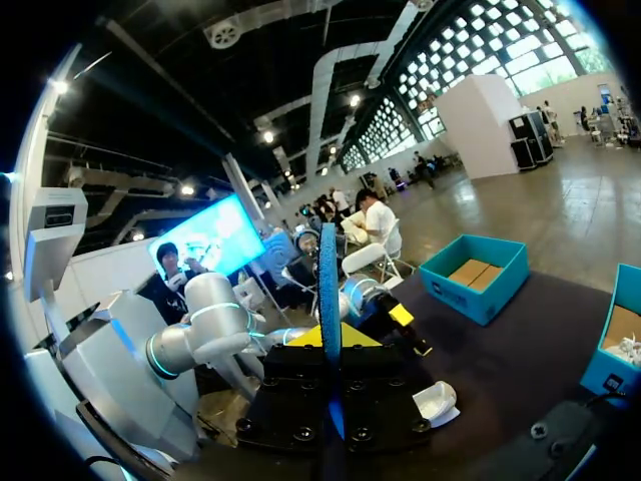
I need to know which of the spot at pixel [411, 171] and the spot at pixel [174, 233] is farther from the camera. the spot at pixel [411, 171]
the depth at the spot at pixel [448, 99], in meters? about 4.18m
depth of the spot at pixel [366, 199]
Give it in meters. about 2.54m
